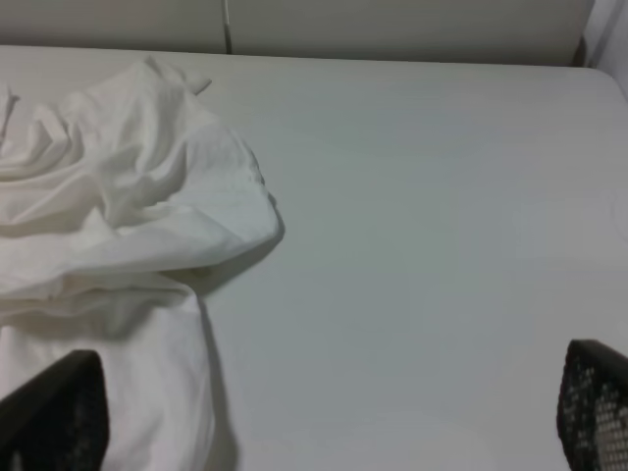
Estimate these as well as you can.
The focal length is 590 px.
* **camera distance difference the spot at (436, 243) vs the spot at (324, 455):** 118 mm
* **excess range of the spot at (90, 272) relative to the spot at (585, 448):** 274 mm
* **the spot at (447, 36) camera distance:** 670 mm
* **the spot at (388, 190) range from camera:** 526 mm
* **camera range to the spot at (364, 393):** 395 mm
